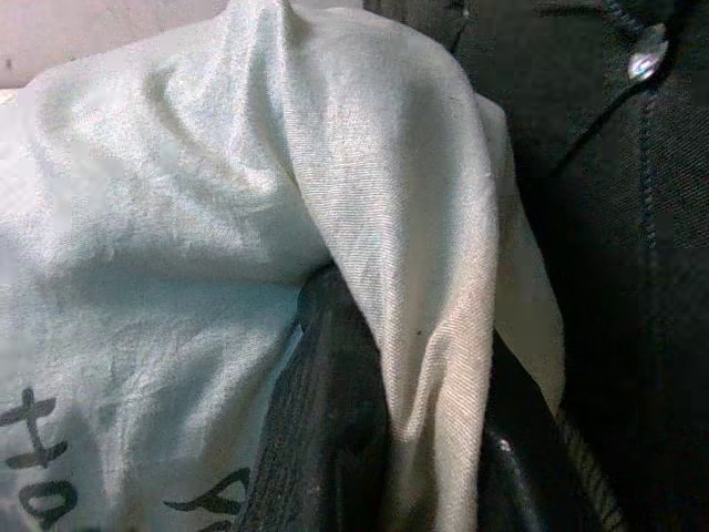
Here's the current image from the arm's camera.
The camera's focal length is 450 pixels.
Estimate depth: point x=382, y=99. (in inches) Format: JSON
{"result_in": 3.1}

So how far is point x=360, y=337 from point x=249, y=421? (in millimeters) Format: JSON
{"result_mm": 41}

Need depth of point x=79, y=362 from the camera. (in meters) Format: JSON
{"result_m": 0.096}

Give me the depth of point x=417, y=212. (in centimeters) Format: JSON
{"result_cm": 7.3}

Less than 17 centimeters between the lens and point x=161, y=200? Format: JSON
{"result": true}

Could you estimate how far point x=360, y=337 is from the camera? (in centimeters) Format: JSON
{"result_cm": 7.0}

